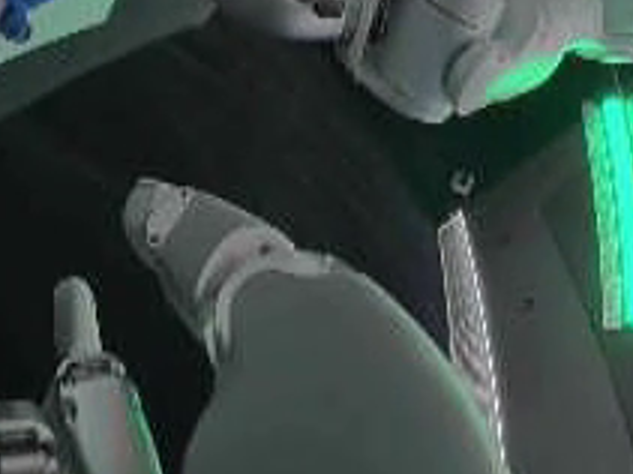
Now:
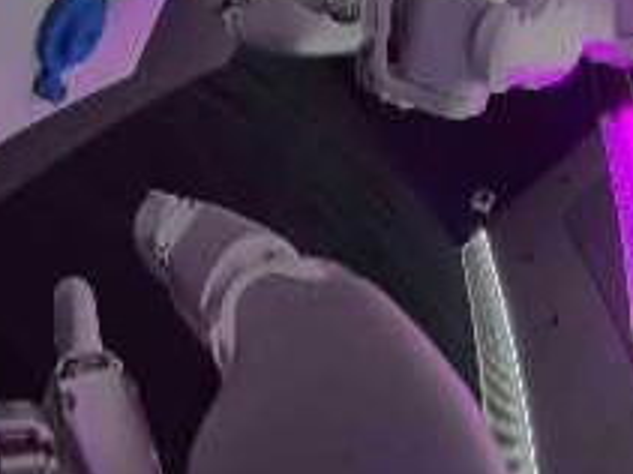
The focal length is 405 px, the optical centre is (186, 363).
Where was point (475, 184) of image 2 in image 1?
[455, 166]
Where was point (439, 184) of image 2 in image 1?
[418, 163]
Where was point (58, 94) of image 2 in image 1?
[24, 34]
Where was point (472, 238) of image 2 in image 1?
[450, 219]
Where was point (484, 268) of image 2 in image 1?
[460, 249]
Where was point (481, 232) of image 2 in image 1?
[459, 214]
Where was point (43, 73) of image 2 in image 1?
[8, 11]
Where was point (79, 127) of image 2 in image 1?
[48, 72]
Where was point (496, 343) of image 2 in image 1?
[469, 324]
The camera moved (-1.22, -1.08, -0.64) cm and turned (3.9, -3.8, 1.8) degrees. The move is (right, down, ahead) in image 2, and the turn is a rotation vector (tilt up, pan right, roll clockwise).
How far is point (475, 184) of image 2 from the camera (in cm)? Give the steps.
In image 1: (455, 166)
Lens distortion: too large to triangulate
Depth by eye ≈ 207.5 cm
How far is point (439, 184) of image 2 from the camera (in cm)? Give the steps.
In image 1: (418, 163)
Lens distortion: too large to triangulate
Depth by eye ≈ 218.2 cm
